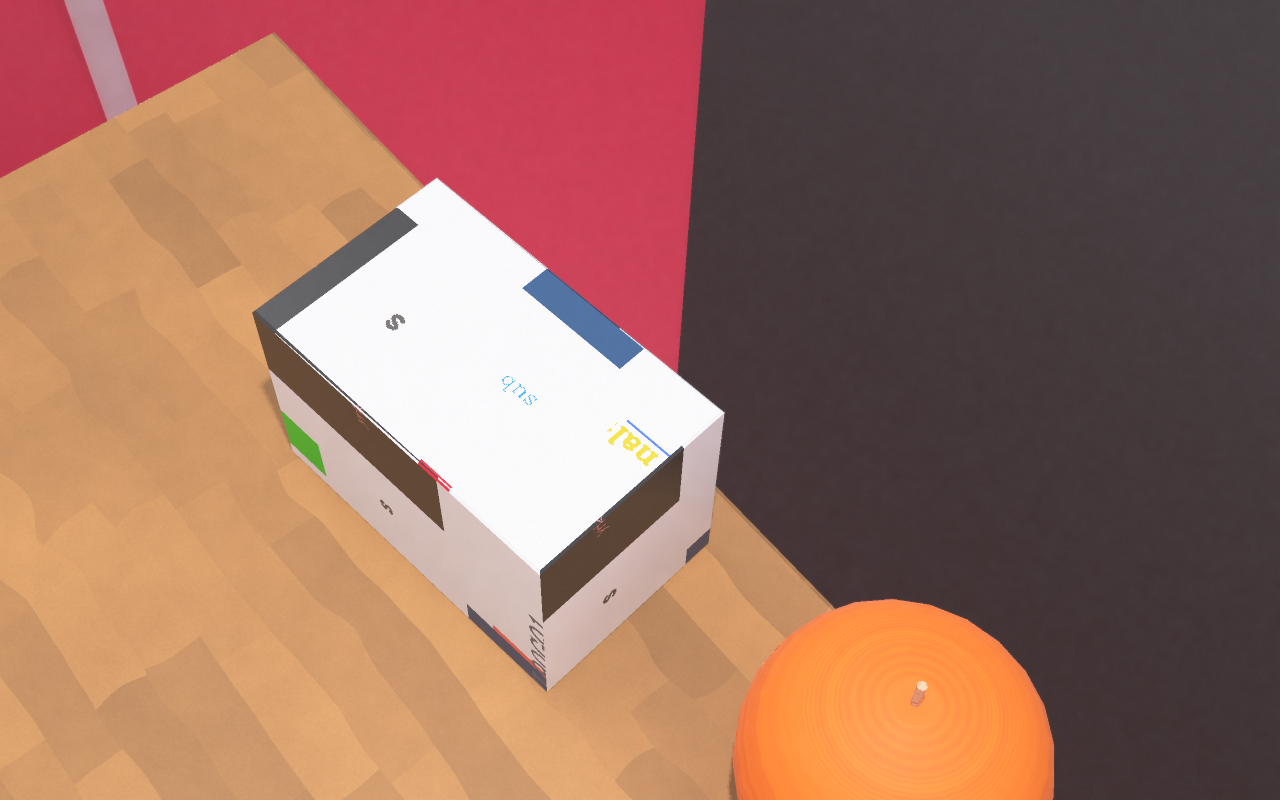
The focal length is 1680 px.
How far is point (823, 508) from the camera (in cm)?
105.0
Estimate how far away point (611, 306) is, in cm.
147.7
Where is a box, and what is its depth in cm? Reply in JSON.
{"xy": [493, 427], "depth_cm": 45.0}
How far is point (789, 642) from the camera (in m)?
0.440
